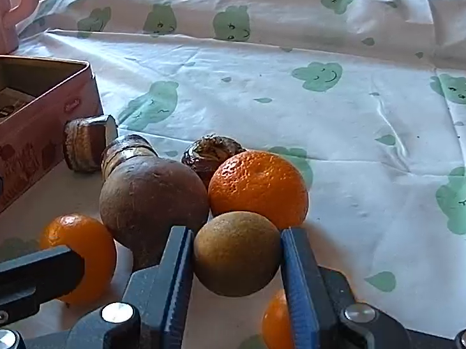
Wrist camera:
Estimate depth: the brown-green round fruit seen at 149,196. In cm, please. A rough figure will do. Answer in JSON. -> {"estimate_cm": 15}
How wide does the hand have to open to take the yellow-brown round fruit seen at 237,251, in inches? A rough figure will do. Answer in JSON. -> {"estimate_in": 1}
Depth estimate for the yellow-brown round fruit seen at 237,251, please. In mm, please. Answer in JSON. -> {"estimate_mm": 105}
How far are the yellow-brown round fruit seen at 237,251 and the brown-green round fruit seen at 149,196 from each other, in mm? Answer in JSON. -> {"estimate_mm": 60}
